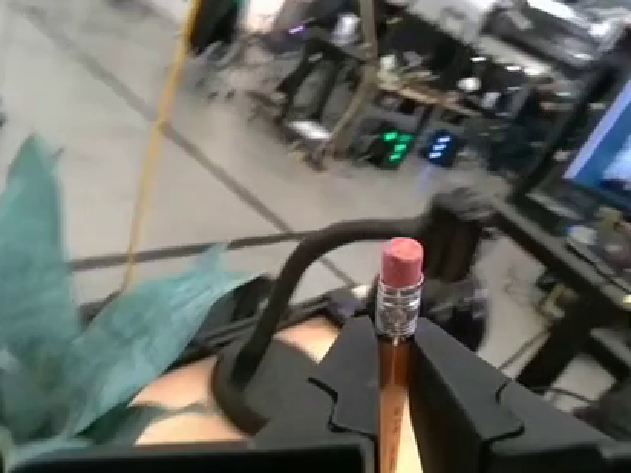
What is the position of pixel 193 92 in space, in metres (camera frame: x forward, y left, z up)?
(4.481, 1.069, 1.271)

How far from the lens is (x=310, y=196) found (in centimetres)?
364.9

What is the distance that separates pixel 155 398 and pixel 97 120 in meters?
3.072

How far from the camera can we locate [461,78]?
4.930 m

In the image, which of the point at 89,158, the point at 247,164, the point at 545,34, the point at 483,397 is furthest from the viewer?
the point at 545,34

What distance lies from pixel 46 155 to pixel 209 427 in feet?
0.925

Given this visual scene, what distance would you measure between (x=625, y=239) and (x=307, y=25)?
11.703 feet

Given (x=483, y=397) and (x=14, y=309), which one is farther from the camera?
(x=14, y=309)

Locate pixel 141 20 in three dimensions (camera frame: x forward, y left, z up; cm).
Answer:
(543.7, 184.6, 230.2)

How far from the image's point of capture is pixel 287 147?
4355 mm

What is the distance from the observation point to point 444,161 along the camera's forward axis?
535.2 cm

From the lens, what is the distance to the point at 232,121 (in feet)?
14.141

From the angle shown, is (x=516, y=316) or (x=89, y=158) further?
(x=516, y=316)

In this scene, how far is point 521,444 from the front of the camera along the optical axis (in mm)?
54

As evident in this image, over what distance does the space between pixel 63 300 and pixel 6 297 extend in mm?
29

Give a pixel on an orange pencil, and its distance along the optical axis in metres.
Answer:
(397,328), 0.093 metres

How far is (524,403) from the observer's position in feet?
0.213

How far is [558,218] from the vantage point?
1183 mm
